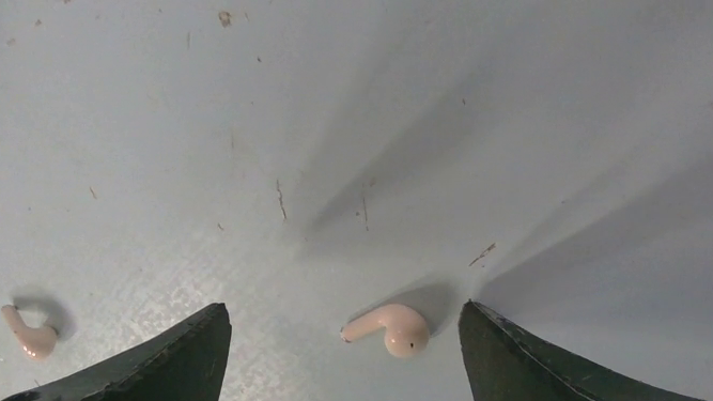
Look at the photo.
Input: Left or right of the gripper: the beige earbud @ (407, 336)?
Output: Right, as far as I can tell.
